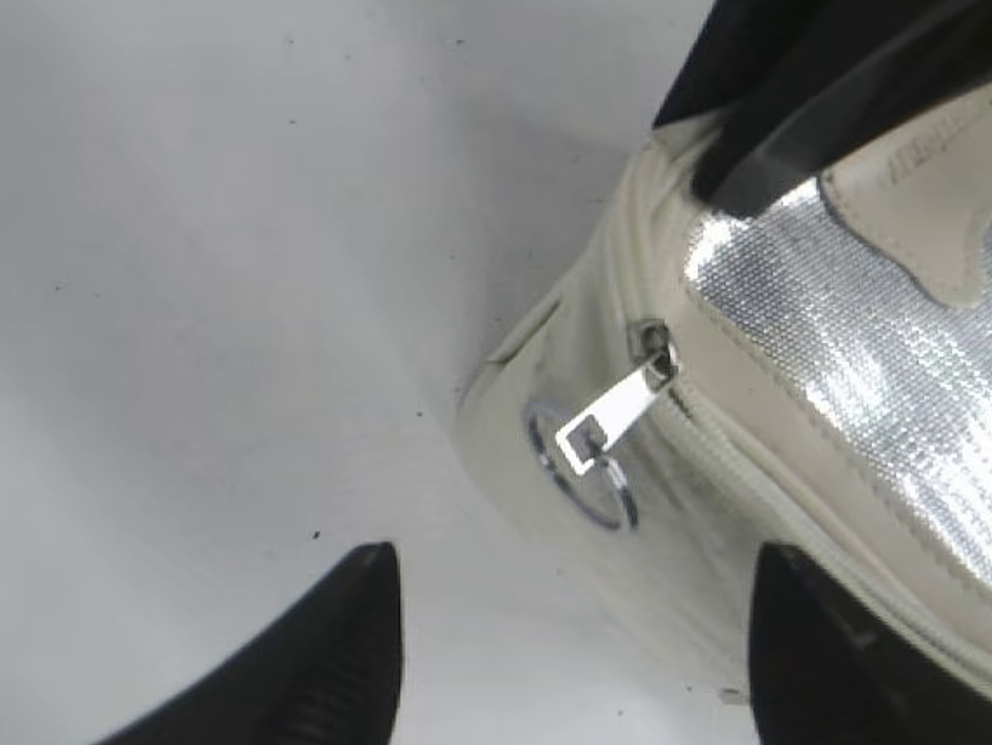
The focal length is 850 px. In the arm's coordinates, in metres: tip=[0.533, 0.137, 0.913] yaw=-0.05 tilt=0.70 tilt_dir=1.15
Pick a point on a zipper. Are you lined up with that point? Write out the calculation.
Zipper: pixel (609, 429)
Spot straight below the gripper: (427, 620)
Gap right in the image: about 0.013 m
Gap up in the image: about 0.034 m
Image right, in the arm's axes = (cos(yaw), sin(yaw)) = (cos(-0.05), sin(-0.05)) = (0.999, -0.050)
Image up, in the arm's axes = (-sin(yaw), cos(yaw)) = (0.050, 0.999)
Move = gap right * image right + gap up * image up = 0.013 * (0.999, -0.050) + 0.034 * (0.050, 0.999) = (0.015, 0.033) m
Goal = tip + move = (0.533, 0.137) + (0.015, 0.033) = (0.548, 0.170) m
Length of the move = sqrt(0.015^2 + 0.033^2) = 0.036 m
Lined up (within 0.02 m)? 0.036 >= 0.02, so no
